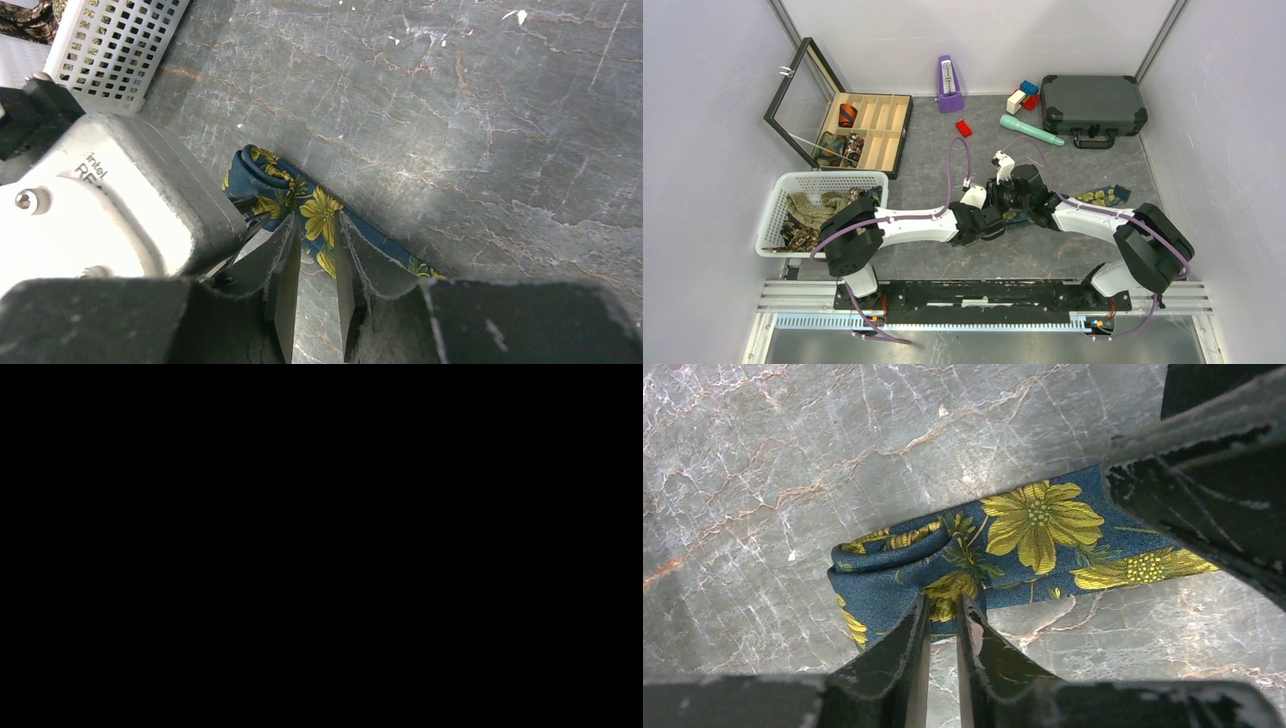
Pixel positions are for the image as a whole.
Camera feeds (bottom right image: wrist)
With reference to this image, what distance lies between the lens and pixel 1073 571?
0.154 meters

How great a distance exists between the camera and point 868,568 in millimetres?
160

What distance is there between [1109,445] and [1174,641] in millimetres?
83

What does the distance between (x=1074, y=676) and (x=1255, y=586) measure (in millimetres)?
126

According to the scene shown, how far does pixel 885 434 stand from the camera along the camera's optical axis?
16.9 centimetres

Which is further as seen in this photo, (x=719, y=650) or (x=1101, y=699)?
(x=719, y=650)

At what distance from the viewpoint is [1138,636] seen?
163 millimetres

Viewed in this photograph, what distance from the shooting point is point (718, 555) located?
8.26 inches

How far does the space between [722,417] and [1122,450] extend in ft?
0.647

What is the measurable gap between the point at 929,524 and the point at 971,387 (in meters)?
0.057

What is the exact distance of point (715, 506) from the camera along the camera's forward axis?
20.2 cm

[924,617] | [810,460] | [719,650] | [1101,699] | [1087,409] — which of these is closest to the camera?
[1101,699]

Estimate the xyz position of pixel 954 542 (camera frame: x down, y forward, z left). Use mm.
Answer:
(-1, 154, 4)

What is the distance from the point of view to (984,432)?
0.159 metres

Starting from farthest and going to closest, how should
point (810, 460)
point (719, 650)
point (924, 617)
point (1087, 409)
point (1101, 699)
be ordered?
point (719, 650) → point (810, 460) → point (1087, 409) → point (924, 617) → point (1101, 699)

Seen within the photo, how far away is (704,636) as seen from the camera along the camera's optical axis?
0.228 meters

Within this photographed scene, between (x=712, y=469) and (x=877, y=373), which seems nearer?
(x=877, y=373)

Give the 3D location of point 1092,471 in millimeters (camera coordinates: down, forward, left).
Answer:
(-27, 146, -47)

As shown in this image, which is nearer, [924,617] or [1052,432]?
[924,617]

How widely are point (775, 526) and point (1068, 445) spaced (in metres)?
0.145

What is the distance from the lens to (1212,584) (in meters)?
0.151

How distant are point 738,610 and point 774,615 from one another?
2.6cm

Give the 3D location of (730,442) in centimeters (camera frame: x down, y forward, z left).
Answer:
(-5.2, 19.0, 11.6)
